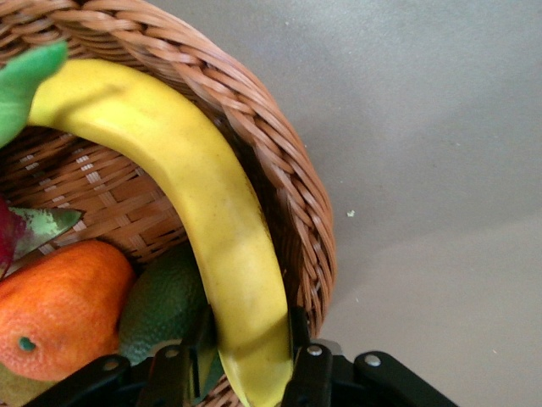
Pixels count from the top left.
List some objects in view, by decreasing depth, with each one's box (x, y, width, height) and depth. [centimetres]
1. brown wicker basket: [0, 0, 336, 336]; 18.9 cm
2. green avocado: [119, 243, 105, 154]; 15.6 cm
3. green plastic pepper: [0, 42, 68, 106]; 11.1 cm

